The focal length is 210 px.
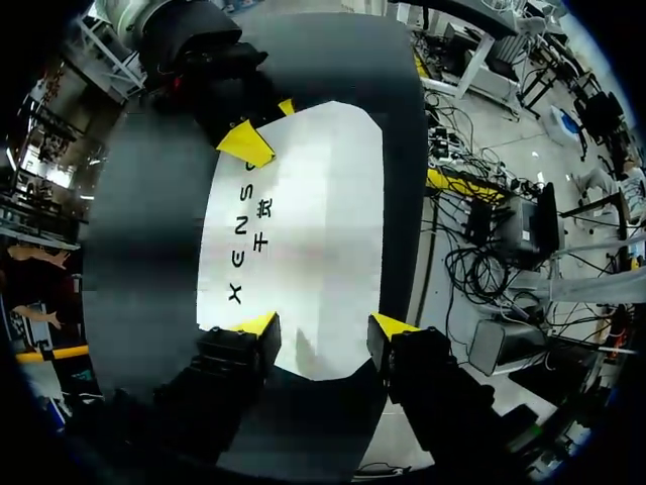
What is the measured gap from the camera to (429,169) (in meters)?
0.962

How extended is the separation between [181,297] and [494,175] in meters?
1.452

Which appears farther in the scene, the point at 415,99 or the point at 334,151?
the point at 415,99

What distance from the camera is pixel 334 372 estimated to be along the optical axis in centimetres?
11.5

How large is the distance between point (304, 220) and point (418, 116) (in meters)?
0.222

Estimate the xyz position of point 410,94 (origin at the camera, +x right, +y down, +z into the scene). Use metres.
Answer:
(0.121, -0.202, 0.235)

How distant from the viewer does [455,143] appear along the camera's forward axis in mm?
973

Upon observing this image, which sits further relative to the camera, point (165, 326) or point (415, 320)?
point (415, 320)

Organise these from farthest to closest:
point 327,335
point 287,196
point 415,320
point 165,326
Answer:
point 415,320, point 165,326, point 287,196, point 327,335

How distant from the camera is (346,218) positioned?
125 mm

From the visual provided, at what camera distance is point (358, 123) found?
134 mm

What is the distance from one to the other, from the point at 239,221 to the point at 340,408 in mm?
226

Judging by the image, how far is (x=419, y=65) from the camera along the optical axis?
1.099m

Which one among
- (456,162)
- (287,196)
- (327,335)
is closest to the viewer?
(327,335)

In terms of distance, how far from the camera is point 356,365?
118 mm

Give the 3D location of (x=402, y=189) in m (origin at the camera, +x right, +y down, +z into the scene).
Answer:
(0.084, -0.052, 0.216)

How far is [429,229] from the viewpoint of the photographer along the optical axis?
0.906m

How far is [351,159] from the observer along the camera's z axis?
130mm

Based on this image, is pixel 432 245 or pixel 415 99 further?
pixel 432 245

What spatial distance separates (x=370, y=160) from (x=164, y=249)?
0.278m

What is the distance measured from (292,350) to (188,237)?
0.651 ft

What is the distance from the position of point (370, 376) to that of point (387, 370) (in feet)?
0.455

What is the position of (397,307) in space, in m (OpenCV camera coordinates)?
(0.074, 0.071, 0.200)
